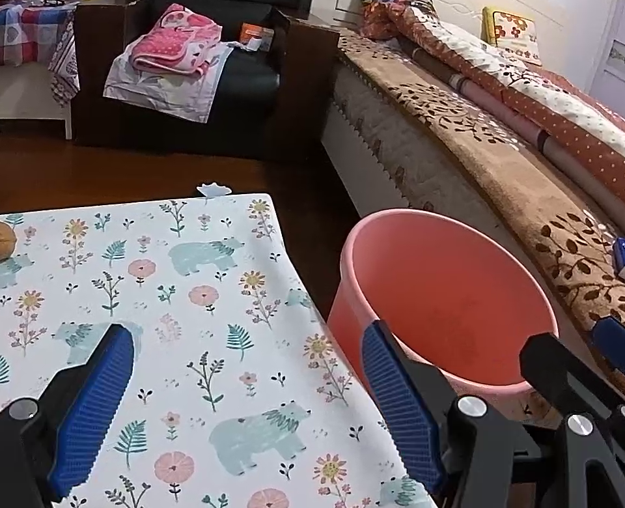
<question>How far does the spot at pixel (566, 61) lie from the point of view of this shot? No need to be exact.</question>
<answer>About 2.1 m</answer>
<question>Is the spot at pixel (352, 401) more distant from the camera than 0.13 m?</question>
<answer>Yes</answer>
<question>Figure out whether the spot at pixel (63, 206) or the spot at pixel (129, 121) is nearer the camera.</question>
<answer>The spot at pixel (63, 206)</answer>
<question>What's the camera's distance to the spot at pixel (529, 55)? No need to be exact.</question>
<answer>About 1.8 m</answer>
